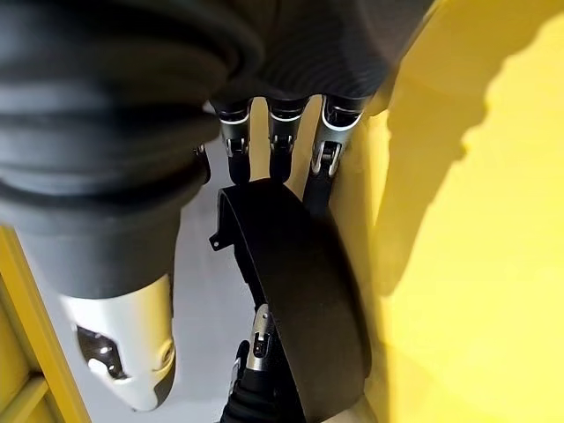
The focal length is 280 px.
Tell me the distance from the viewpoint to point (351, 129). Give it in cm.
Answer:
12.1 centimeters
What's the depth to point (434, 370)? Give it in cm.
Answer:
14.8 centimeters
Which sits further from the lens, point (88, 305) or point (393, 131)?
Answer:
point (393, 131)
